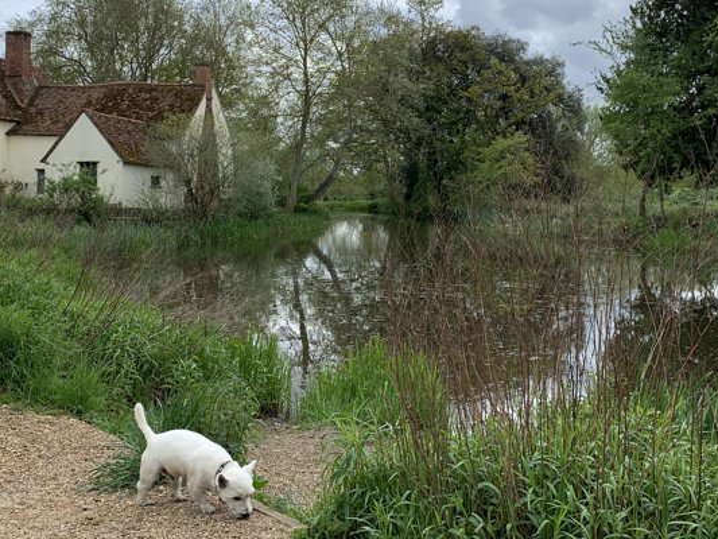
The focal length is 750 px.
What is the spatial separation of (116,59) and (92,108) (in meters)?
9.63

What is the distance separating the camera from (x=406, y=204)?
4501cm

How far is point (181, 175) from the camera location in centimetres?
2816

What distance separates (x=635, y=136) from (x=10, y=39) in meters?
30.0

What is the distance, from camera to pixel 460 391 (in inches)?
170

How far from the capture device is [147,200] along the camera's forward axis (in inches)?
1144

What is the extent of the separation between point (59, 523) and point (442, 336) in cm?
243

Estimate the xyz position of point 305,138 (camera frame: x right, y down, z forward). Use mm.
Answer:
(-2926, -7188, 41091)

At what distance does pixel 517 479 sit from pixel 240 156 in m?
26.7

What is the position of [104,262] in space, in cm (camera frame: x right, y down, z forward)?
(-475, -14, 1425)

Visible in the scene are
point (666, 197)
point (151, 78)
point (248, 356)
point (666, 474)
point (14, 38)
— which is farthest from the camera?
point (151, 78)

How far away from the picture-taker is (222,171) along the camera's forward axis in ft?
95.1

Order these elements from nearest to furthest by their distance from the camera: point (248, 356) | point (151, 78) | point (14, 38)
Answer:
point (248, 356)
point (14, 38)
point (151, 78)

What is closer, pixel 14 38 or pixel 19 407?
pixel 19 407

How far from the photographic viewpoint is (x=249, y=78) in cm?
4059

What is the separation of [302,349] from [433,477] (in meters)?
7.69

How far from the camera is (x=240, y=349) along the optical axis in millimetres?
8758

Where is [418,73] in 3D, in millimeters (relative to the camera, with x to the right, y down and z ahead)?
(3358, -11055, 42006)

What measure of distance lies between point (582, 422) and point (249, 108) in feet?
120

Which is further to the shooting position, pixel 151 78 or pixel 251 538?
pixel 151 78

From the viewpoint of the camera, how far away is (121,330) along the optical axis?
8.09 metres

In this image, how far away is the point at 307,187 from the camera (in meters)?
53.2
